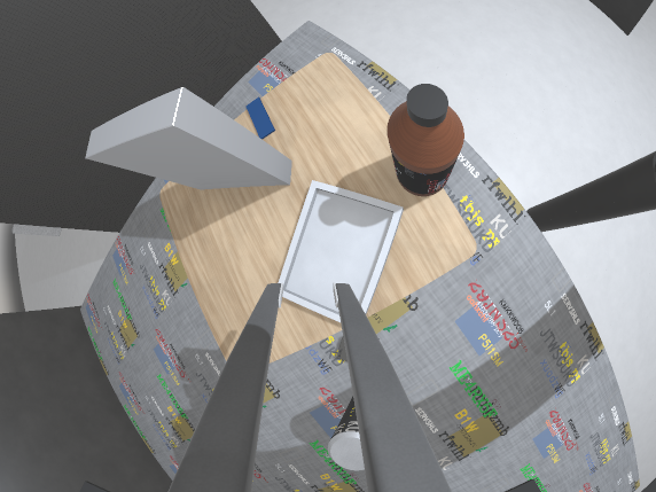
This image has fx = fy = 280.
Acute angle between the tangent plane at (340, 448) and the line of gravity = 90 deg
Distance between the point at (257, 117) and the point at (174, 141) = 22 centimeters
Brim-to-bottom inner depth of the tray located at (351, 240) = 1 centimeter
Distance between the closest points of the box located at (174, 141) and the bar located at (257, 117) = 4 centimeters
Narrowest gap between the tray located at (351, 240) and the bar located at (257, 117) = 11 centimeters
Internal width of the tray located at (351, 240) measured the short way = 10 centimeters
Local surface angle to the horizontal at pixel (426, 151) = 58 deg
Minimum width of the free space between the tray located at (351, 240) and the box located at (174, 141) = 4 centimeters
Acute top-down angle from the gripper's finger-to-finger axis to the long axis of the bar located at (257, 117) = 64 deg
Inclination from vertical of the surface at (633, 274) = 90 deg
